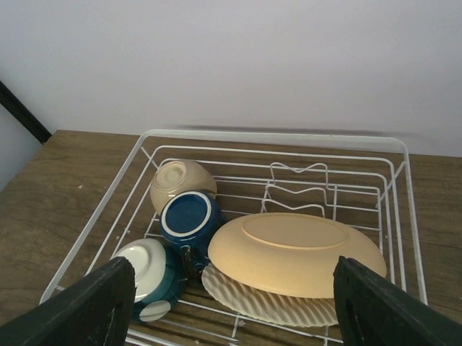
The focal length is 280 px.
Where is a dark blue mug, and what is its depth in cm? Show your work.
Position in the image: (191, 218)
Opposite edges: (172, 245), (222, 214)
Size in pixels = √((222 − 172)² + (245 − 214)²) = 59 px
Physical size ≈ 7.7 cm
Depth = focal length × physical size / size in pixels = 280 × 7.7 / 59 = 36.5 cm
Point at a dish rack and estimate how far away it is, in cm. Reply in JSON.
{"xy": [351, 180], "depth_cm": 47.2}
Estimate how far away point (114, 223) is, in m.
0.512
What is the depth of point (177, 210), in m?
0.384
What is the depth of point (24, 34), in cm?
52.0
